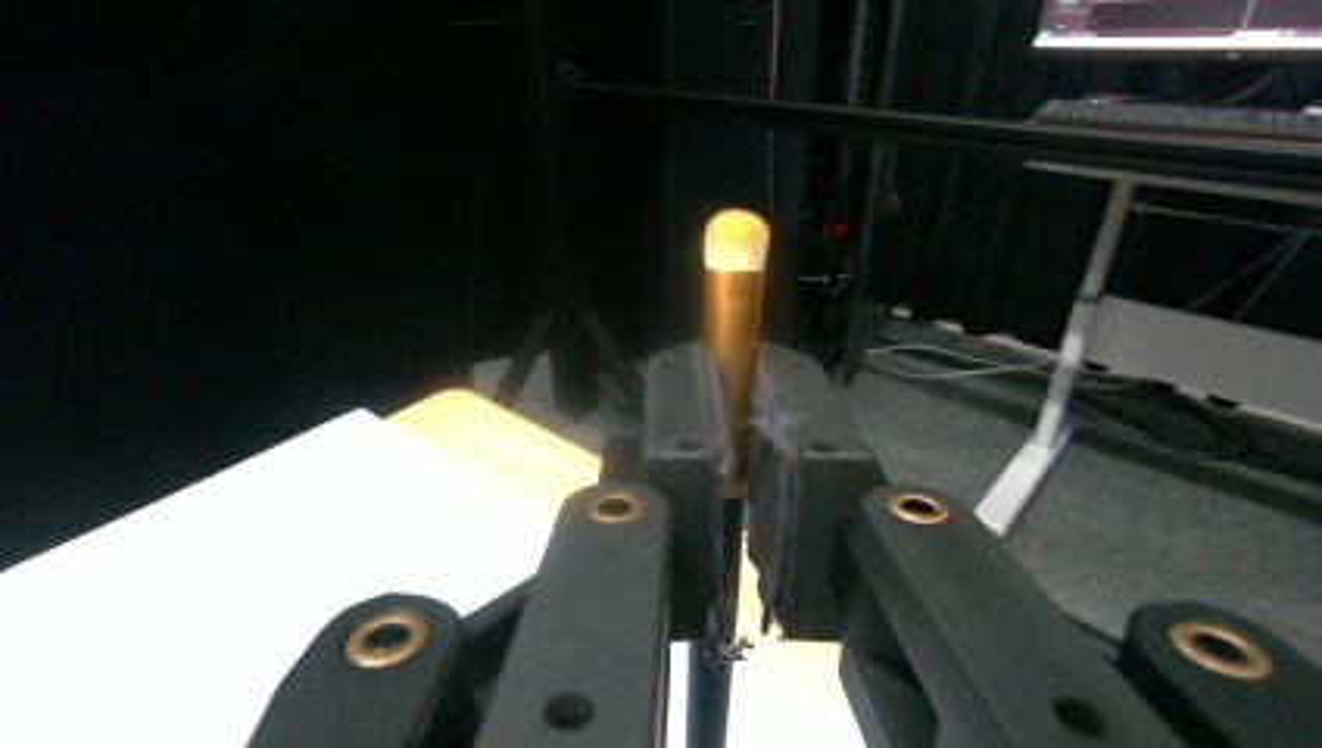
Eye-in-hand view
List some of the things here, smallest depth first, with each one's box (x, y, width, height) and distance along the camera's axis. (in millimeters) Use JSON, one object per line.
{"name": "white paper sheet", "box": [0, 411, 552, 334], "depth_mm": 399}
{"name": "black keyboard", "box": [1032, 100, 290, 43], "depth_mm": 1039}
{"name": "white metal desk", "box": [976, 162, 346, 371], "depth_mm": 1241}

